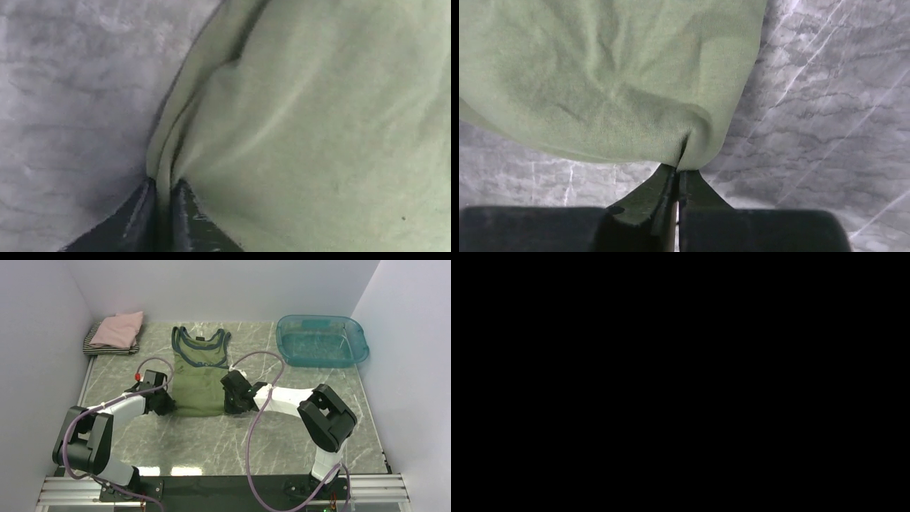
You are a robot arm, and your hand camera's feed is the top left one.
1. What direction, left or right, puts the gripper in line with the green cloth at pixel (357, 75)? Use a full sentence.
With the gripper as reference, the green cloth at pixel (357, 75) sits to the right.
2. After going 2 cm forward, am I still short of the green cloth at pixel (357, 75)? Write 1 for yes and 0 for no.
1
